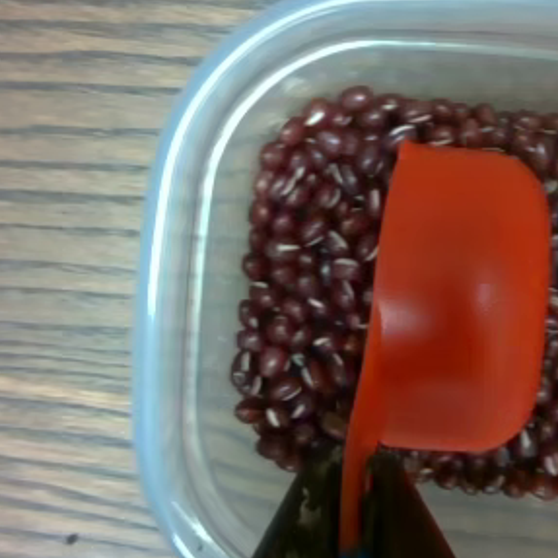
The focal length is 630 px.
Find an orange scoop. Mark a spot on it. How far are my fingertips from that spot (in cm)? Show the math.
Where the fingertips would meet: at (367, 489), depth ≈ 9.5 cm
Orange scoop: at (457, 315), depth ≈ 10.6 cm
Ahead = object depth − fingertip depth = 10.6 − 9.5 = 1.1 cm
Right of the fingertips ≈ 1.5 cm
Down from the fingertips ≈ -2.5 cm
Total distance = √(ahead² + right² + down²) = √(1.1² + 1.5² + (-2.5)²) = 3.1 cm
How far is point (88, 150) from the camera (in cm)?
17.4
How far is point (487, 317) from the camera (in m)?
0.107
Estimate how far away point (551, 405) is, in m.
0.148
